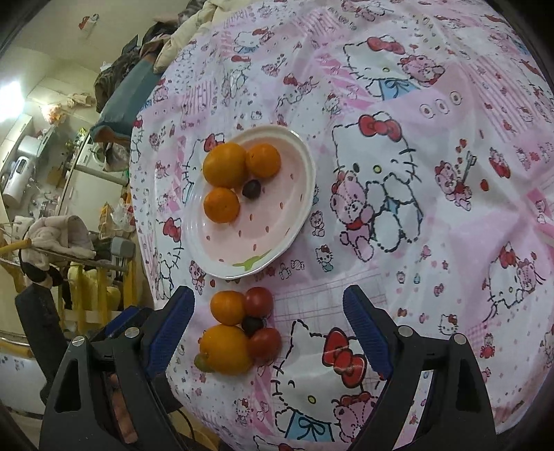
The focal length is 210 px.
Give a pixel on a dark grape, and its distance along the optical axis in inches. [252, 324], 8.2 inches
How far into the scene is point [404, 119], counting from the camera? I'd say 6.1 inches.
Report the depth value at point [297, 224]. Somewhere near 7.6 inches.
